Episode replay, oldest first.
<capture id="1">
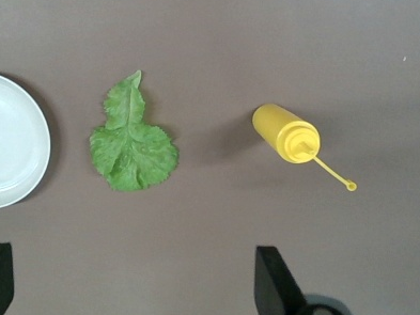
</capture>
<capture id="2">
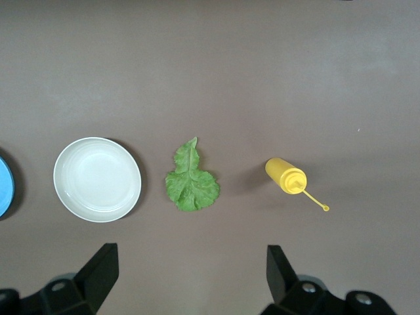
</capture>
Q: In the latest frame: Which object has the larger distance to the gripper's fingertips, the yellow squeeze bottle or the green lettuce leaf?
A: the green lettuce leaf
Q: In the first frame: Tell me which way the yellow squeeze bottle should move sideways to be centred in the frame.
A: left
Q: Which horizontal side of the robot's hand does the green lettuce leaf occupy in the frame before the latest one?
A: left
